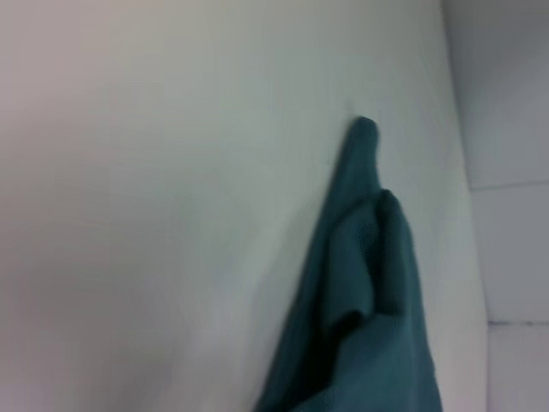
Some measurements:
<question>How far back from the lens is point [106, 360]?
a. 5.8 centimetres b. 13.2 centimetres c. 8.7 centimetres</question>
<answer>b</answer>
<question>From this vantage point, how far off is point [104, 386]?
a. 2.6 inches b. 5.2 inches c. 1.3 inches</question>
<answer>b</answer>
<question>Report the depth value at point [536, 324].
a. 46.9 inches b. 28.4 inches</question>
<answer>a</answer>
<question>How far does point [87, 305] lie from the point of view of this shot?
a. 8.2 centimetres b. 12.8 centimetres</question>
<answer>b</answer>
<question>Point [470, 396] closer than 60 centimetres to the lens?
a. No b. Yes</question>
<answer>a</answer>
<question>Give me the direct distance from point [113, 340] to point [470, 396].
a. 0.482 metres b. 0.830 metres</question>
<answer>b</answer>
